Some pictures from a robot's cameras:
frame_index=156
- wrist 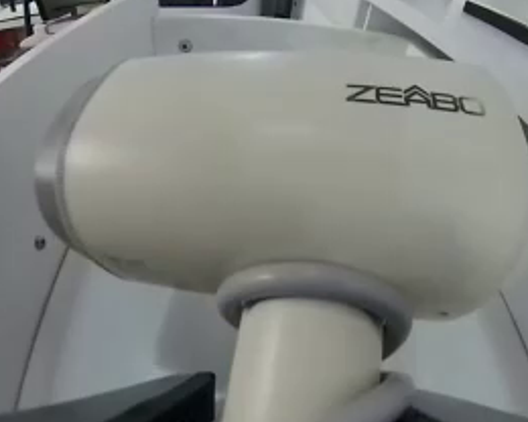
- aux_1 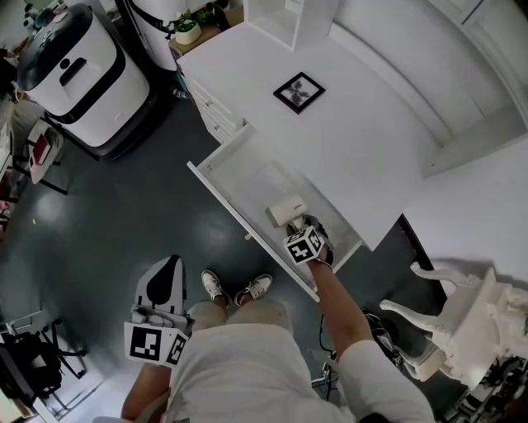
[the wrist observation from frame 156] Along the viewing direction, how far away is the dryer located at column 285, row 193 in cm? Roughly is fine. 6 cm
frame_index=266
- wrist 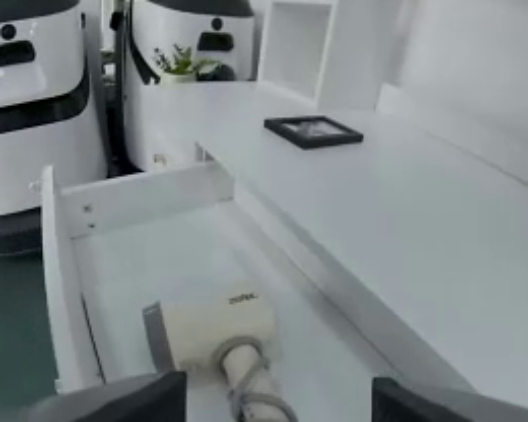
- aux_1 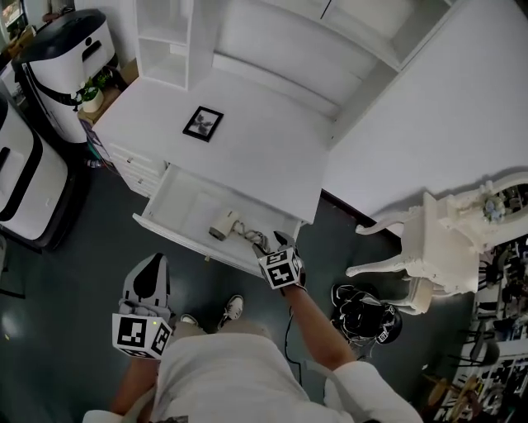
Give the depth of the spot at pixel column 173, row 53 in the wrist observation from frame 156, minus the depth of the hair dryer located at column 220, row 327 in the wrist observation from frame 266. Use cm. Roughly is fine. 6 cm
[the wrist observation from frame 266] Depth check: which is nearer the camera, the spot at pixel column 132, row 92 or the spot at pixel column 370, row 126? The spot at pixel column 370, row 126
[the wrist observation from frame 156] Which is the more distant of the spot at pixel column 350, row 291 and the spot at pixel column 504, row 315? The spot at pixel column 504, row 315
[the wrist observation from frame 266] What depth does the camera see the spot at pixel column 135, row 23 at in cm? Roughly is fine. 116 cm
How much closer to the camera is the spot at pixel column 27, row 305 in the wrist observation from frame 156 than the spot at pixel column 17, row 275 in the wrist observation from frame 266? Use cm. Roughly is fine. 102 cm
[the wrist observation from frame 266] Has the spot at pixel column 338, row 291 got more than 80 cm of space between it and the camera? No
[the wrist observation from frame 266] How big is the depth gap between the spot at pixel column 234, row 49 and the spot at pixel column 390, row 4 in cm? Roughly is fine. 62 cm
